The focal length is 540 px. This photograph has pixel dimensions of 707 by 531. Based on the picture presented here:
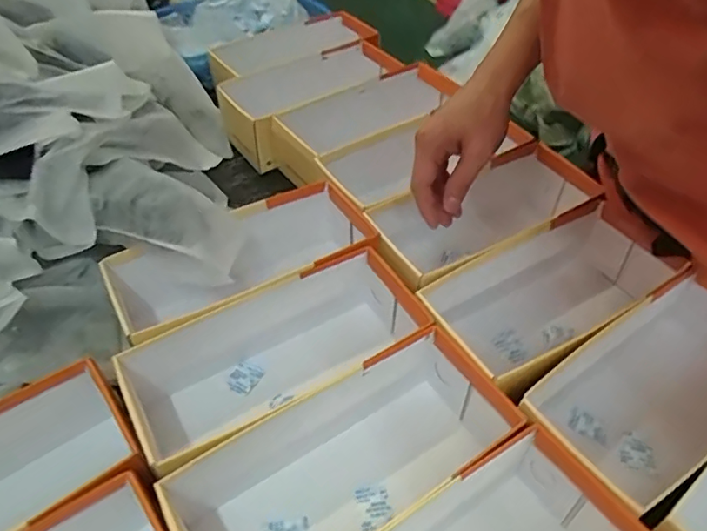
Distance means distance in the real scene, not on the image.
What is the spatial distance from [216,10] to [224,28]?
0.113 ft

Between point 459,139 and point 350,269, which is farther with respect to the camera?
point 350,269

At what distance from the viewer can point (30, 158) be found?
0.55 meters

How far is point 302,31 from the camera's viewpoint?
1.01 meters

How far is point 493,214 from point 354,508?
439 mm

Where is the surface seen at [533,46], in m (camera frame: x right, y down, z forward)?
(0.161, -0.195, 0.484)

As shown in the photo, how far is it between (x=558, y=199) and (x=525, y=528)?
1.389 ft

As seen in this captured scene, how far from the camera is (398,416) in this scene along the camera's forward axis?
0.55m

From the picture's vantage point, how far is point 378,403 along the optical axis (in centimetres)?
54.9

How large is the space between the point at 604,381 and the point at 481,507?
0.657ft

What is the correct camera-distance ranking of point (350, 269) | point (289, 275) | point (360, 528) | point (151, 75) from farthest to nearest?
1. point (151, 75)
2. point (350, 269)
3. point (289, 275)
4. point (360, 528)

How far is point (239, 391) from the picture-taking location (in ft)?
1.85

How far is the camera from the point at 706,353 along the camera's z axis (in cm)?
58.0

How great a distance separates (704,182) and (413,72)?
60.5 cm

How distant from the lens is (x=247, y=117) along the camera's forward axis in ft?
2.77

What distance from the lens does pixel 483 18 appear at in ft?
8.19

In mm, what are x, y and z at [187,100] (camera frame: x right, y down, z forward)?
(-262, -260, 856)

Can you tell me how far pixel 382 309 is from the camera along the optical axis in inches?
24.55

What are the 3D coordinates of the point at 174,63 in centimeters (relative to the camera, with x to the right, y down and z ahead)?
(-26.5, -29.8, 80.1)

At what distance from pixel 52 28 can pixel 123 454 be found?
565 mm

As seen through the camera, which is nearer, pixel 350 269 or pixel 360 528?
pixel 360 528

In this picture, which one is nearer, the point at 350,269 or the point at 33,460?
the point at 33,460

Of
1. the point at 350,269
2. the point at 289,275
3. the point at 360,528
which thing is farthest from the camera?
the point at 350,269
